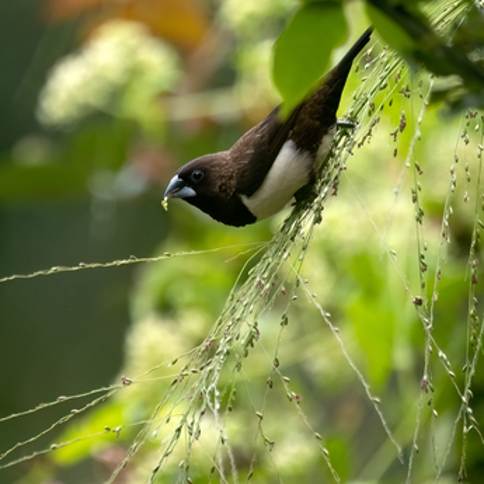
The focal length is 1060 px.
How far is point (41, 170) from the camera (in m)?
0.567
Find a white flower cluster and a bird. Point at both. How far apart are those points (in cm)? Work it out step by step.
White flower cluster: at (110, 76), depth ≈ 54.7 cm
Bird: at (268, 157), depth ≈ 43.3 cm
Gap across the image ≈ 8.7 cm
Depth gap = 54.7 - 43.3 = 11.4 cm
Straight-line distance = √(gap across the image² + depth gap²) = √(8.7² + 11.4²) = 14.3 cm
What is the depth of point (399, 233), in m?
0.460
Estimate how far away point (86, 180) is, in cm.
57.2
